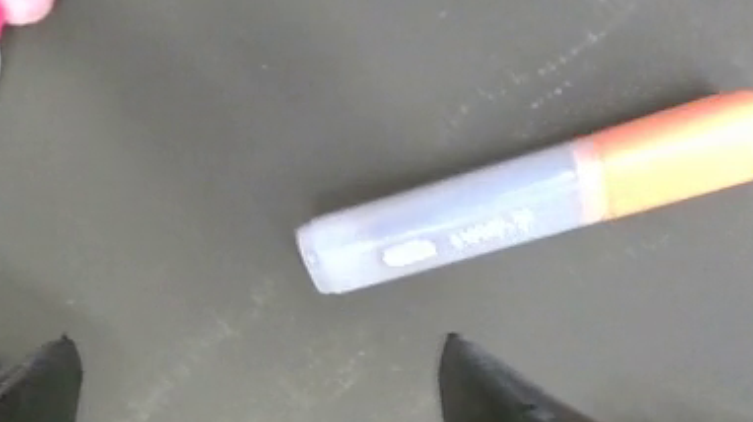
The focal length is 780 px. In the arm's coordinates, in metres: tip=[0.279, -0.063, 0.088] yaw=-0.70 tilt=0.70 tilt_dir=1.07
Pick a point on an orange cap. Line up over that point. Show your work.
Orange cap: at (714, 144)
Where the gripper would land: (304, 272)
Offset right in the image ≈ 0.099 m
Offset up in the image ≈ 0.039 m
Image right, in the arm's axes = (cos(yaw), sin(yaw)) = (cos(-0.70), sin(-0.70)) = (0.765, -0.644)
Image up, in the arm's axes = (-sin(yaw), cos(yaw)) = (0.644, 0.765)
Move = offset right × image right + offset up × image up = 0.099 × (0.765, -0.644) + 0.039 × (0.644, 0.765) = (0.101, -0.034) m
Target = tip + move = (0.279, -0.063) + (0.101, -0.034) = (0.380, -0.097) m
Distance to move = √(0.101² + (-0.034)²) = 0.107 m
Already lined up (within 0.02 m)? 0.107 ≥ 0.02, so no
